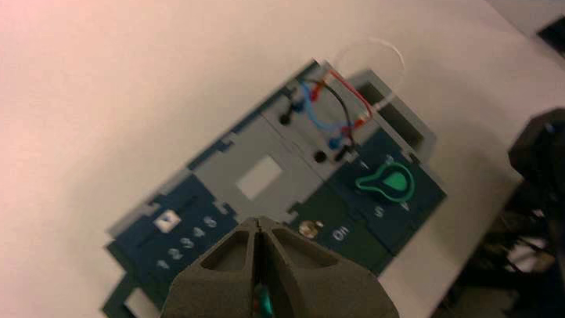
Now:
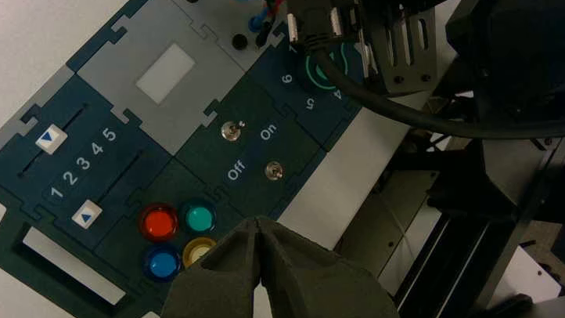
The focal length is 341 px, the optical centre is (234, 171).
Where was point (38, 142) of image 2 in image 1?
[156, 222]
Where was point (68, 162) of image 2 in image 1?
[177, 241]
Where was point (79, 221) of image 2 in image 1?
hidden
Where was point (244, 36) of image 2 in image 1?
[324, 153]
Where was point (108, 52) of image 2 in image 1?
[218, 158]
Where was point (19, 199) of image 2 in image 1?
[136, 266]
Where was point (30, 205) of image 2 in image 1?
[143, 273]
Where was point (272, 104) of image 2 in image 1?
[345, 209]
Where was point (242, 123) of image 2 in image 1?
[320, 223]
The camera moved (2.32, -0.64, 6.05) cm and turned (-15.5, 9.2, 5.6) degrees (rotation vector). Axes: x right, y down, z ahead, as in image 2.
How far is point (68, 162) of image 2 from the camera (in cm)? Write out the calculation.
Match in image 1: (177, 241)
Lens distortion: small
Without the rotation = (177, 241) rotated by (15.5, -9.2, -5.6) degrees = (123, 157)
Shift in x = 123 − 68 = 55 px
Pixels from centre = 123 − 234 = -111 px
Depth = (focal length × move right − pixels from centre × move ahead) ÷ shift = (341 × 2.32 − (-111) × 6.05) ÷ 55 = (791.12 − (-671.55)) ÷ 55 = 1462.67 ÷ 55 = 26.6 cm
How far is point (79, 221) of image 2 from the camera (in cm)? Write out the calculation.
Match in image 1: hidden, so can't triangulate
Depth ≈ 26.2 cm
